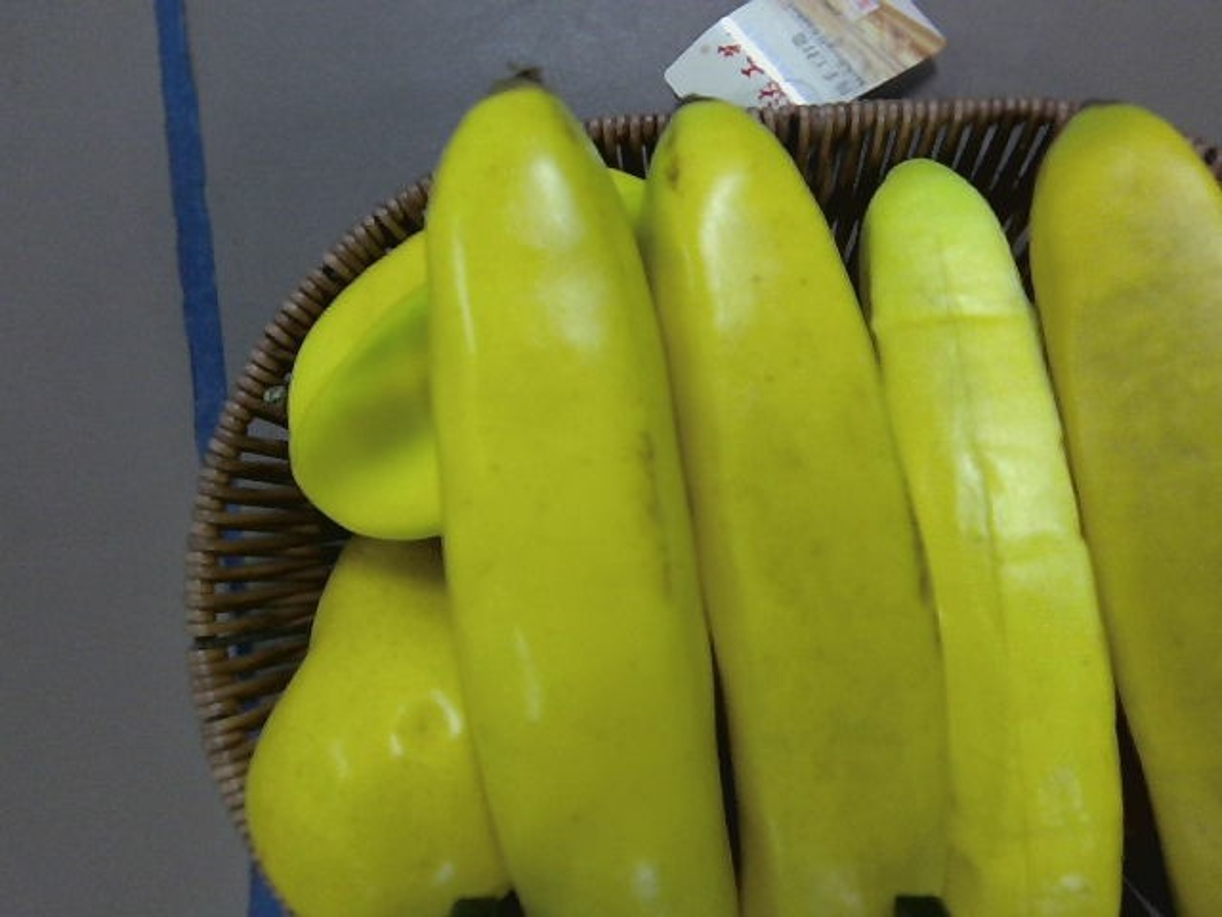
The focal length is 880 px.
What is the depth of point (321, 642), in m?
0.188
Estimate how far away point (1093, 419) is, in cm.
15.9
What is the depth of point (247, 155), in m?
0.250
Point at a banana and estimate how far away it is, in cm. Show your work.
Position in the image: (569, 564)
Edge pixels: (444, 526), (682, 491)
Apparent size = sqrt((682 - 444)**2 + (526 - 491)**2) = 241 px
Actual size ~ 3.8 cm
Depth = focal length * actual size / apparent size = 880 * 3.8 / 241 = 13.9 cm
